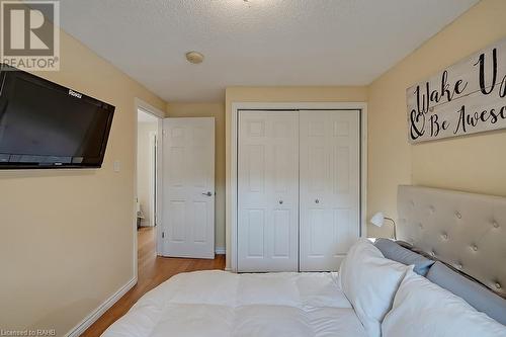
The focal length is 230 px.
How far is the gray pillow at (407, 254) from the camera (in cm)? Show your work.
Edges: (374, 241), (429, 269)
Actual span ~ 37.4 cm
Apparent span = sqrt((429 - 374)**2 + (269 - 241)**2) = 62 px
Depth = focal length * actual span / apparent span = 230 * 37.4 / 62 = 138.7 cm
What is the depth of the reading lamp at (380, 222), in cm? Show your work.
Edges: (370, 218), (396, 237)
Actual span ~ 28.7 cm
Apparent span = sqrt((396 - 370)**2 + (237 - 218)**2) = 32 px
Depth = focal length * actual span / apparent span = 230 * 28.7 / 32 = 206.3 cm
